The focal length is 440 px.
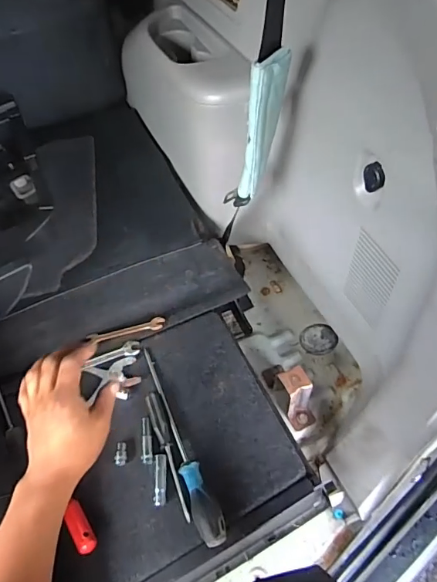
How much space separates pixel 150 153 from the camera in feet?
3.255

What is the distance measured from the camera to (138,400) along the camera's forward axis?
0.665 metres

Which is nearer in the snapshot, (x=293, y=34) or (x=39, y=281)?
(x=293, y=34)

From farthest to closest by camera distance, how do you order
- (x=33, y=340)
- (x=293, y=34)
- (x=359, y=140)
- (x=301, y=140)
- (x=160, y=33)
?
(x=160, y=33)
(x=33, y=340)
(x=301, y=140)
(x=293, y=34)
(x=359, y=140)

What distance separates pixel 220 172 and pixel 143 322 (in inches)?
12.09

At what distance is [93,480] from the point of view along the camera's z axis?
1.988ft

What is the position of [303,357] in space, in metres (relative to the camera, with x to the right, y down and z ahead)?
(0.163, 0.127, 0.832)

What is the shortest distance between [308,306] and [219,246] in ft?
0.735

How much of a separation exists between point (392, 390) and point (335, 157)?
1.124ft

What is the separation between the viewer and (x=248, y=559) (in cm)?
63.5

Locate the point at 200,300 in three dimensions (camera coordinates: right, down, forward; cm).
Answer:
(-3.3, 1.8, 79.4)

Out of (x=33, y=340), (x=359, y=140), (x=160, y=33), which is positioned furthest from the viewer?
(x=160, y=33)

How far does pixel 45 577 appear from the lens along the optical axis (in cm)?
39.6

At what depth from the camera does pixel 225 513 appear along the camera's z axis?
583mm

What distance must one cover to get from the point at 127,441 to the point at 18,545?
253mm

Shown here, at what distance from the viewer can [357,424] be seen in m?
0.675

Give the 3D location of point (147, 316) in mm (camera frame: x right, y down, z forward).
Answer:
(-125, 44, 773)

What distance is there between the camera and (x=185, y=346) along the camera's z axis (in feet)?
2.375

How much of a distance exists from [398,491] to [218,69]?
0.700 m

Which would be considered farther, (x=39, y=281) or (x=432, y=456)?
(x=39, y=281)

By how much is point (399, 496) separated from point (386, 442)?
76 mm

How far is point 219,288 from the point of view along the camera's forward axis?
802mm

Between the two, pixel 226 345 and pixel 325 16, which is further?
pixel 226 345
